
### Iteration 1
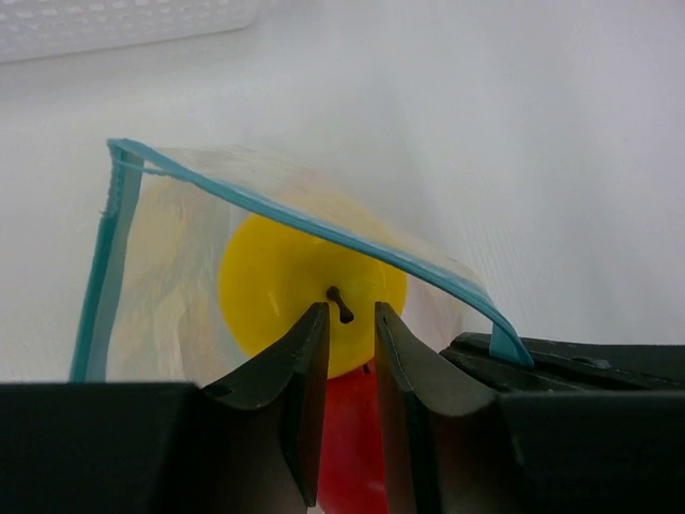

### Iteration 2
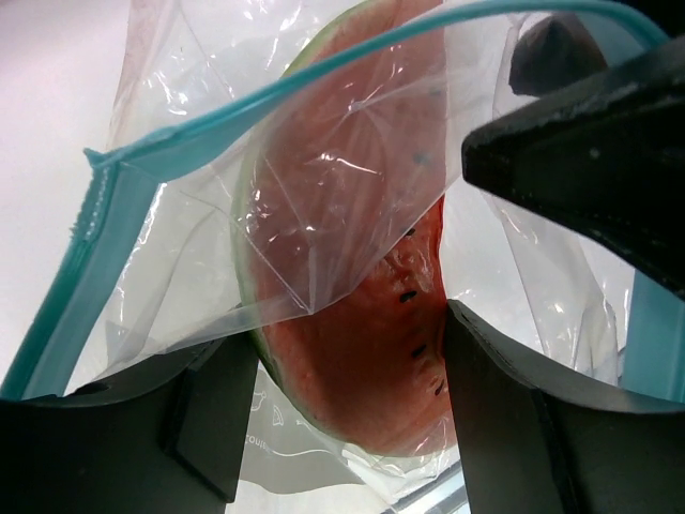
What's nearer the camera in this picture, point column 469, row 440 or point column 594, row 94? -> point column 594, row 94
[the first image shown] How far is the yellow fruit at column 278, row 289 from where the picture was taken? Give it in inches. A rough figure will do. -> approx. 7 in
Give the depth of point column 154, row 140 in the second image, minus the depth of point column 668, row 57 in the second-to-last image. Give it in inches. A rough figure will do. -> -7 in
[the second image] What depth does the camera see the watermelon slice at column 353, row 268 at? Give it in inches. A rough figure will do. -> approx. 5 in
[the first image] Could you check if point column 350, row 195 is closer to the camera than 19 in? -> yes
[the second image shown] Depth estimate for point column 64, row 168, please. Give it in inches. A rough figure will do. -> approx. 9 in
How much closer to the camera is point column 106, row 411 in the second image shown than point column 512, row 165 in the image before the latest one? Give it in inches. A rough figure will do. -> 10 in
